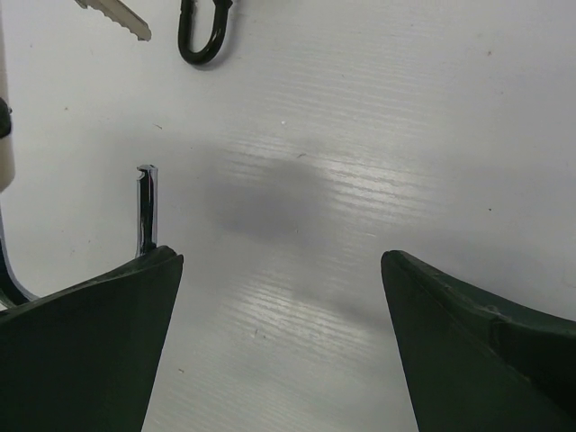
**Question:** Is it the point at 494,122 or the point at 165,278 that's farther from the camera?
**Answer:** point at 494,122

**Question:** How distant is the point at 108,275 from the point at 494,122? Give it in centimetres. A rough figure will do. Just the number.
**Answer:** 20

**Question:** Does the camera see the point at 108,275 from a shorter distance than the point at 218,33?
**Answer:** Yep

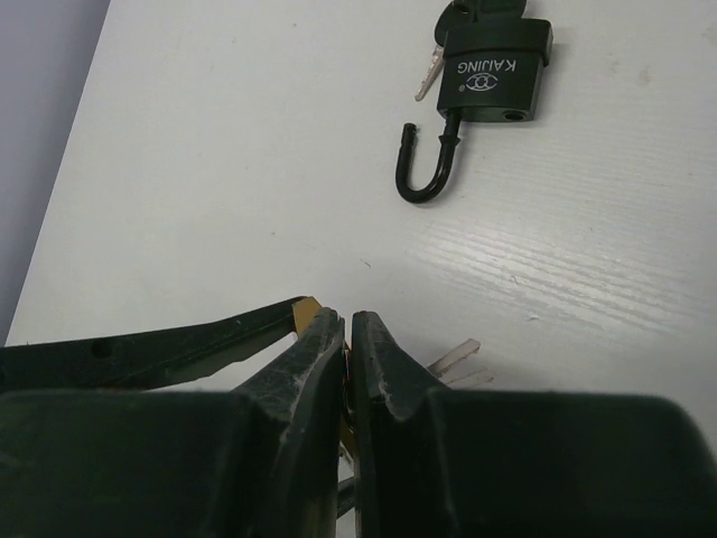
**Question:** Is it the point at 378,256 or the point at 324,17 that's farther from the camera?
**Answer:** point at 324,17

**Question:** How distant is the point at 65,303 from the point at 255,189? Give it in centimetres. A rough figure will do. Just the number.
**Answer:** 31

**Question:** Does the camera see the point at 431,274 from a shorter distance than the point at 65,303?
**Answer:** Yep

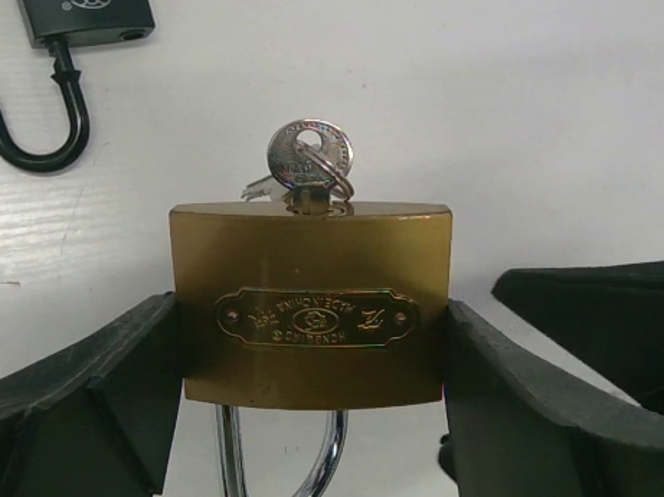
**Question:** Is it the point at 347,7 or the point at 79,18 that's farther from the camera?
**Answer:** point at 347,7

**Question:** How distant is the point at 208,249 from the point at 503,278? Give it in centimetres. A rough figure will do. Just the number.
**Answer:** 14

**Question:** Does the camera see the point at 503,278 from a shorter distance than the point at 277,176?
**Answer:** Nope

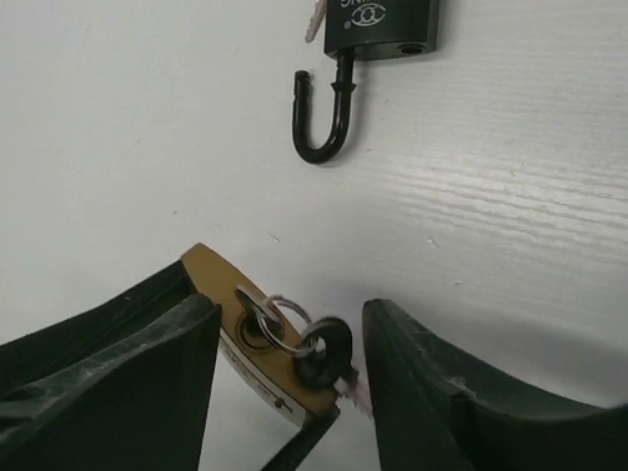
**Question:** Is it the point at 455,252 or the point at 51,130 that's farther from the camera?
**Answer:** point at 51,130

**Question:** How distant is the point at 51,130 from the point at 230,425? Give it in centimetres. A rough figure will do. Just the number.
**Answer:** 32

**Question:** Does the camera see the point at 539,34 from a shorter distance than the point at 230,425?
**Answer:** Yep

